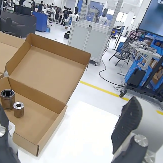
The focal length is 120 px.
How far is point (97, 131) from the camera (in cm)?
48.9
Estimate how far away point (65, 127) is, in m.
0.475
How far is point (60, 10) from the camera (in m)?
5.391
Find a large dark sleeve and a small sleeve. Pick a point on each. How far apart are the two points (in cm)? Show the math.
Large dark sleeve: at (7, 99), depth ≈ 44.5 cm
Small sleeve: at (18, 109), depth ≈ 43.8 cm
Offset across the image ≈ 6.0 cm
Depth offset = 44.5 − 43.8 = 0.7 cm
Straight-line distance = √(offset across the image² + depth offset²) = √(6.0² + 0.7²) = 6.0 cm
